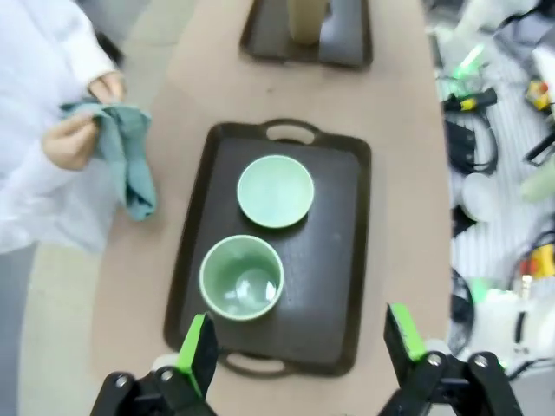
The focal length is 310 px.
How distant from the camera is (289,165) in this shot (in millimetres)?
483

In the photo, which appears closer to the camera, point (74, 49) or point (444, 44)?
point (74, 49)

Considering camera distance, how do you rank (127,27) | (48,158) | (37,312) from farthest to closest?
(127,27) > (37,312) > (48,158)

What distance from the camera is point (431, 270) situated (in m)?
0.477

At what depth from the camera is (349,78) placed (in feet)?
1.969

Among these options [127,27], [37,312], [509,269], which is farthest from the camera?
[127,27]

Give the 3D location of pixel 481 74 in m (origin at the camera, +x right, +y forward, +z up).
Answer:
(0.613, 0.743, 0.413)

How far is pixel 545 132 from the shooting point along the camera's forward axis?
73.2cm

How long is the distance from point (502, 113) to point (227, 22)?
0.821 m

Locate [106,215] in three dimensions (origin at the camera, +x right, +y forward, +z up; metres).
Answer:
(-0.348, 0.579, -0.006)

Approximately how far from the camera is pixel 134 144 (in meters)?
0.430

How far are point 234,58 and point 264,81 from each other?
97mm

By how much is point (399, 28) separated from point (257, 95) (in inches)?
16.68

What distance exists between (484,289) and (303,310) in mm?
440

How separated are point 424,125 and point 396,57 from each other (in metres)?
0.188

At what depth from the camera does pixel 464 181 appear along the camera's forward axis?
614 millimetres

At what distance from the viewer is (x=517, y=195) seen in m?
0.671

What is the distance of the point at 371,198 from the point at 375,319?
0.201 metres

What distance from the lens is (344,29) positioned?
644 mm

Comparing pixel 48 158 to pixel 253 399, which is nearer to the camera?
pixel 48 158

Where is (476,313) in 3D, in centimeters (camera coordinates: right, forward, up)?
(41.7, 54.5, -21.1)

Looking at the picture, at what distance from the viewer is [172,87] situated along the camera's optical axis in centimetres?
59.9

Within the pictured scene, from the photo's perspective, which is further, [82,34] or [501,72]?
[501,72]
